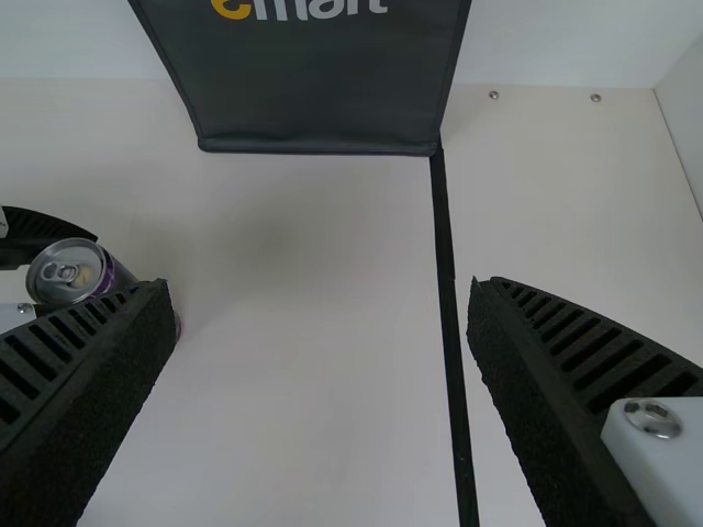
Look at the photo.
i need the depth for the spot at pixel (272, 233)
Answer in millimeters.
493mm

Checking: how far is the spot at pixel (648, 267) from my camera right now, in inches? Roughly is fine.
19in

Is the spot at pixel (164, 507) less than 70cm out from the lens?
yes

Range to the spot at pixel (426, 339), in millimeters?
443mm

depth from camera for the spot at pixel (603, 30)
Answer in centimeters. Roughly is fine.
52cm

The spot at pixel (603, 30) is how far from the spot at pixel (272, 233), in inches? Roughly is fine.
18in

